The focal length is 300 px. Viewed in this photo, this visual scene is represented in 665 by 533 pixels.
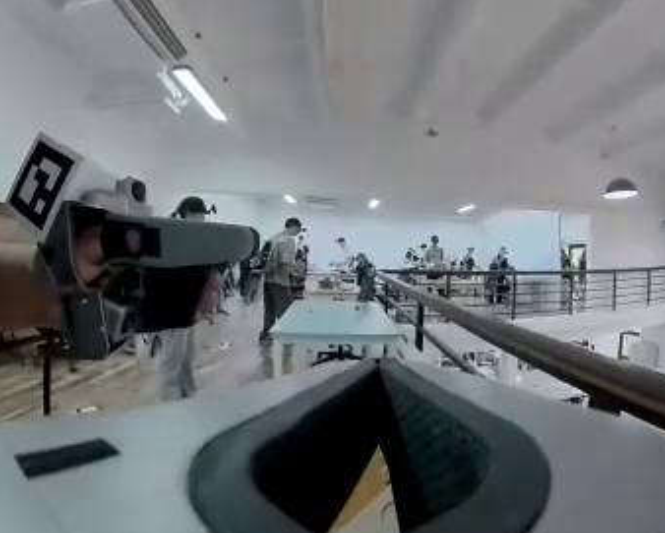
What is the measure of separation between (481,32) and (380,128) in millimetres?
2326

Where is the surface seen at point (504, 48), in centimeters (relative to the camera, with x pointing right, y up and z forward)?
(208.1, 266.1, 263.2)

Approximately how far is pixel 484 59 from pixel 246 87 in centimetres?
337.2

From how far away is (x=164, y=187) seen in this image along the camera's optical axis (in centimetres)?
495.9

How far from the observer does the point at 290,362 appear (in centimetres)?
328.5

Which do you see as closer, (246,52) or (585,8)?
(585,8)

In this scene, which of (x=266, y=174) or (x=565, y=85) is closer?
(x=565, y=85)

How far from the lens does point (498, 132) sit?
4441 mm

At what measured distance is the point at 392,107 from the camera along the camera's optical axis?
4.302 metres

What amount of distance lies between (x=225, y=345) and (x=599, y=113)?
6.717 metres

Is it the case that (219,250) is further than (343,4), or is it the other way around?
(343,4)

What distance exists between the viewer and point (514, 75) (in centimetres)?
313.8

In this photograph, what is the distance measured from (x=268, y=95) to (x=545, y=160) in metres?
5.100

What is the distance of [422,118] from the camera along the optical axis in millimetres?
4549

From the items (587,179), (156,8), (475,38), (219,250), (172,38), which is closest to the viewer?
(219,250)

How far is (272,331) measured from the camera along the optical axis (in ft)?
6.199

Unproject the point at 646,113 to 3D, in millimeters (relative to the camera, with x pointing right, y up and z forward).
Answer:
(5008, 2278, 2736)

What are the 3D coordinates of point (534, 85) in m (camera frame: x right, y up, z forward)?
(2.807, 2.490, 3.058)

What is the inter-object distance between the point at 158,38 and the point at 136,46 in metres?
0.299

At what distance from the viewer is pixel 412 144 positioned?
458.8cm

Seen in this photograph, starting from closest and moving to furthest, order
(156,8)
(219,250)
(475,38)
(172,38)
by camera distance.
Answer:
(219,250), (156,8), (172,38), (475,38)

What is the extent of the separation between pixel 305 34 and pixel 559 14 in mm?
2805

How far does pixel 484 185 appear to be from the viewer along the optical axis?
15.209 ft
